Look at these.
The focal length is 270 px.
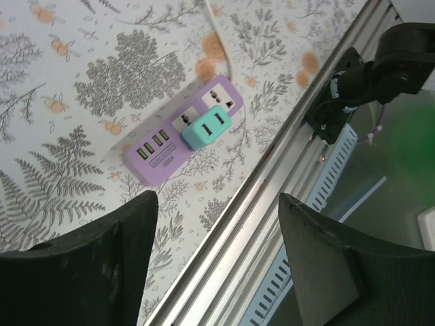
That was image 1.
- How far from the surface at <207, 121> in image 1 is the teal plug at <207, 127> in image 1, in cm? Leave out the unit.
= 0.7
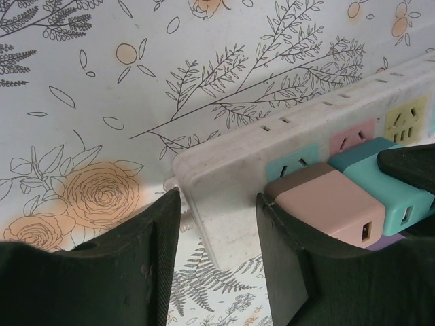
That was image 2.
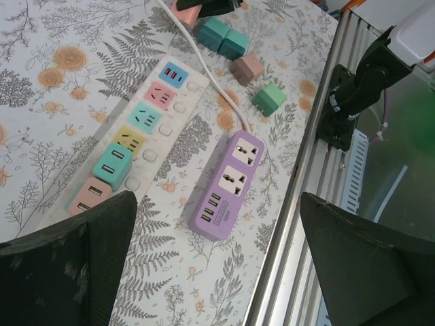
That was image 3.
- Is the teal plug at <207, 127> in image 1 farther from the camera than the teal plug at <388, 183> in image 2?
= yes
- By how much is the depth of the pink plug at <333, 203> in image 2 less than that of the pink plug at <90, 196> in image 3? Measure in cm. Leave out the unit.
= 12.7
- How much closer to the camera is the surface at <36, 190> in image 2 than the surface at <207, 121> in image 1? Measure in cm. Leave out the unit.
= 12.3
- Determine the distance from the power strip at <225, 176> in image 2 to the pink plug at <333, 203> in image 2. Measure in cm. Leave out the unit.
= 5.3
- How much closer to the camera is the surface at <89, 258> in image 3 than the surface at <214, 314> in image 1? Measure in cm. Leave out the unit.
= 22.4
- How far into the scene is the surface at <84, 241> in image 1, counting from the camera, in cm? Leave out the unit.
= 7.9
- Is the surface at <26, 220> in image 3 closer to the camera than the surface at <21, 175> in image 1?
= no
